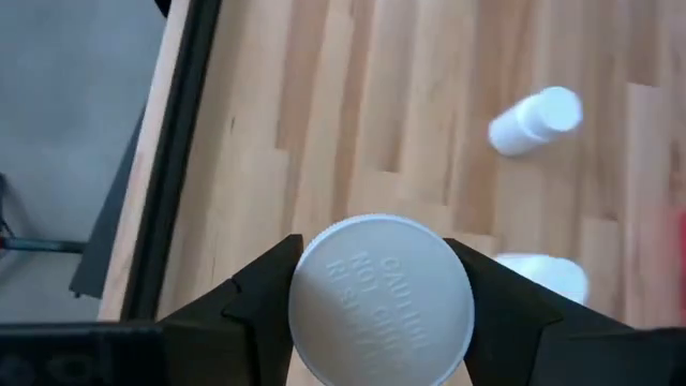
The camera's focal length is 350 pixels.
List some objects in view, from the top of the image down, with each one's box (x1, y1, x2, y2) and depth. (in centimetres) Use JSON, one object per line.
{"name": "white plastic object", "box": [489, 87, 583, 155], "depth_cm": 25.9}
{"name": "white plastic object", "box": [288, 214, 475, 386], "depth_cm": 8.0}
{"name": "white plastic object", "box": [495, 253, 588, 305], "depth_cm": 24.0}

